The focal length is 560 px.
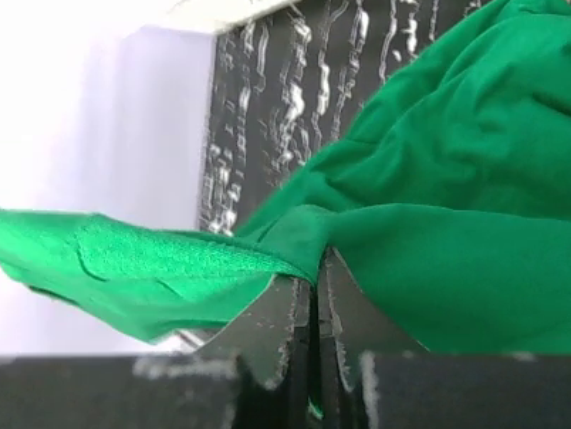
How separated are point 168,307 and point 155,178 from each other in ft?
2.29

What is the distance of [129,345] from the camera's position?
845 millimetres

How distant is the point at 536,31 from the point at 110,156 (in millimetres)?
622

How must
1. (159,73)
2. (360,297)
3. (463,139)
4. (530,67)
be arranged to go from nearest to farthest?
1. (360,297)
2. (530,67)
3. (463,139)
4. (159,73)

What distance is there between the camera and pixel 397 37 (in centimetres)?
49.6

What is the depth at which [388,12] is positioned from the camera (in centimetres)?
50.7

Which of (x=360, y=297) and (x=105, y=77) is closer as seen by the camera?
(x=360, y=297)

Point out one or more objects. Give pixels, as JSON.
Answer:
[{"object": "t-shirt", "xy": [530, 209]}]

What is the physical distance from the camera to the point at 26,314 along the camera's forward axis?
2.499 ft

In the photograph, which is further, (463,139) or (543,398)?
(463,139)

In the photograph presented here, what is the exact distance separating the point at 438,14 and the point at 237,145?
35.9 cm

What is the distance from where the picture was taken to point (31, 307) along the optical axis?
2.506 feet

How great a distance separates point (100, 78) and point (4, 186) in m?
0.19

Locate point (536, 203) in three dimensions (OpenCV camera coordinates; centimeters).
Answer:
(13.9, -0.6, 30.0)

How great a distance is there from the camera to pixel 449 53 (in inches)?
15.08

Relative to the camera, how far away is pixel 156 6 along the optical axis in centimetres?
61.2

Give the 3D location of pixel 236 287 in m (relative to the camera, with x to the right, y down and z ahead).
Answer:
(-0.012, 0.018, 0.138)

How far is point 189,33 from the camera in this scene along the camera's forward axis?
0.82 meters
